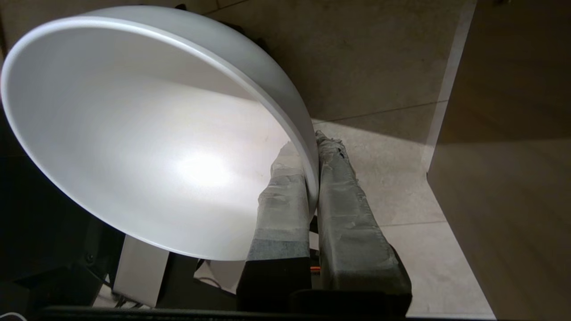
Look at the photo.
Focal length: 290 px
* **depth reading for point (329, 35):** 67cm
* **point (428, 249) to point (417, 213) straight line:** 11cm
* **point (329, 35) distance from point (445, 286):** 74cm
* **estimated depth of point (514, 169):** 38cm
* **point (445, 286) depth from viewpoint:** 79cm
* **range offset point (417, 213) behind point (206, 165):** 58cm
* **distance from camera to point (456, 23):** 61cm
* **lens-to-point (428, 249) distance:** 78cm
